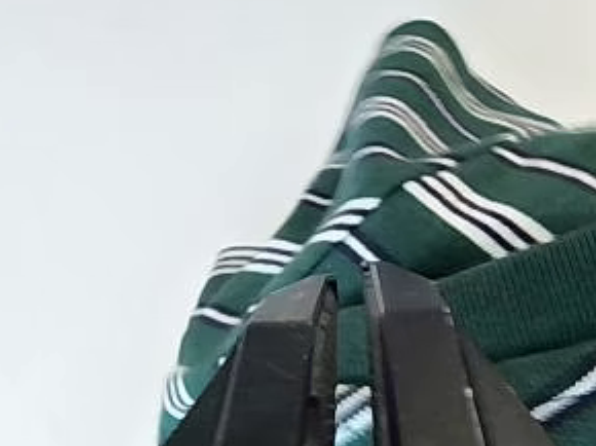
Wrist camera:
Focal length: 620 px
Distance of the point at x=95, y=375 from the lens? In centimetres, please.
Somewhere near 22.5 centimetres.

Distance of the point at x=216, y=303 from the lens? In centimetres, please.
Somewhere near 19.5 centimetres.

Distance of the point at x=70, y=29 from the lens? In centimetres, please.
Somewhere near 40.8 centimetres.

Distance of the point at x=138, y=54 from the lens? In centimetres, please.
Somewhere near 36.8 centimetres.

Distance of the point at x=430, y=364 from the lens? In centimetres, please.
Somewhere near 6.7 centimetres.

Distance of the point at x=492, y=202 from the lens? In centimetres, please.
Somewhere near 16.0 centimetres.

